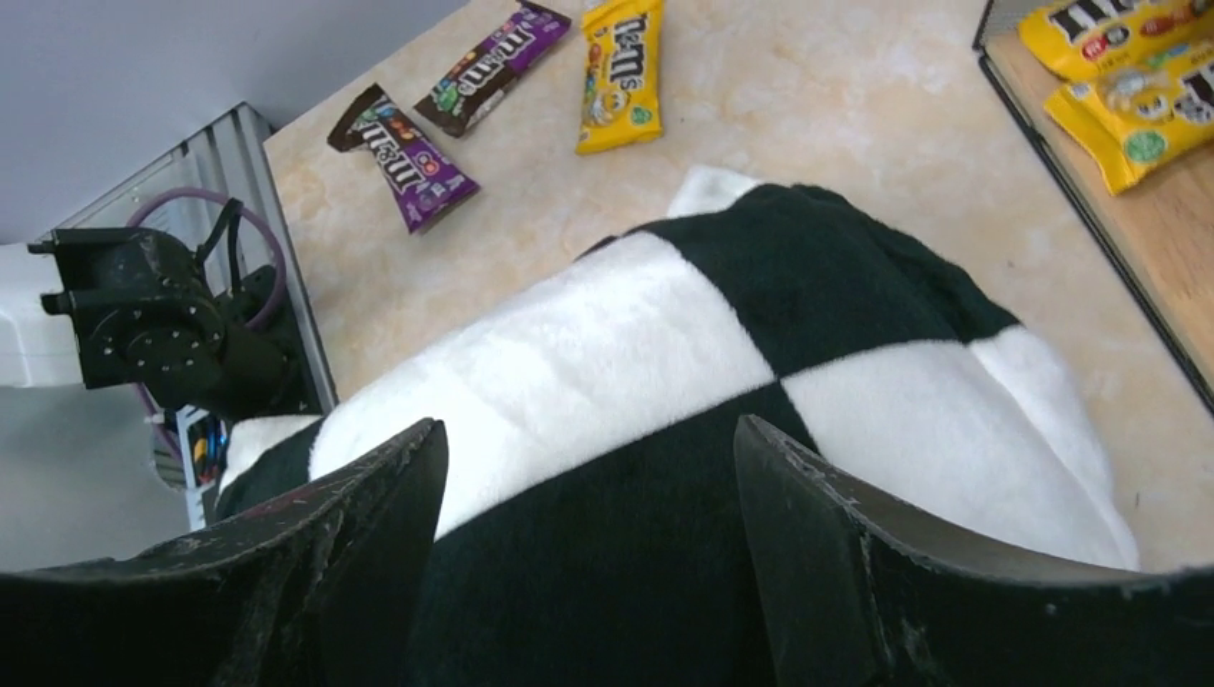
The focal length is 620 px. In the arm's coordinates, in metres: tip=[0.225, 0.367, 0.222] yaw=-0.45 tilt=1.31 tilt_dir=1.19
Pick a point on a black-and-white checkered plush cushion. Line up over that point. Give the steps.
Black-and-white checkered plush cushion: pixel (769, 308)
Spot straight below the gripper: (625, 467)
Error right in the picture ≈ 0.046 m
Error up in the picture ≈ 0.057 m
Picture right, in the arm's axes = (cos(yaw), sin(yaw)) = (cos(-0.45), sin(-0.45)) = (0.900, -0.435)
Picture up, in the arm's axes = (-sin(yaw), cos(yaw)) = (0.435, 0.900)
Move = error right · picture right + error up · picture up = 0.046 · (0.900, -0.435) + 0.057 · (0.435, 0.900) = (0.066, 0.031) m
New position = tip + move = (0.225, 0.367) + (0.066, 0.031) = (0.291, 0.398) m
Distance to move = √(0.066² + 0.031²) = 0.073 m
Lined up already (within 0.02 m)? 0.073 ≥ 0.02, so no
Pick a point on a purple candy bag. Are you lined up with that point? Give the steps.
Purple candy bag: pixel (431, 186)
Spot straight below the gripper: (625, 467)
Error right in the picture ≈ -0.180 m
Error up in the picture ≈ 0.260 m
Picture right, in the arm's axes = (cos(yaw), sin(yaw)) = (cos(-0.45), sin(-0.45)) = (0.900, -0.435)
Picture up, in the arm's axes = (-sin(yaw), cos(yaw)) = (0.435, 0.900)
Move = error right · picture right + error up · picture up = -0.180 · (0.900, -0.435) + 0.260 · (0.435, 0.900) = (-0.049, 0.312) m
New position = tip + move = (0.225, 0.367) + (-0.049, 0.312) = (0.176, 0.679) m
Distance to move = √((-0.049)² + 0.312²) = 0.316 m
Lined up (within 0.02 m)? 0.316 ≥ 0.02, so no
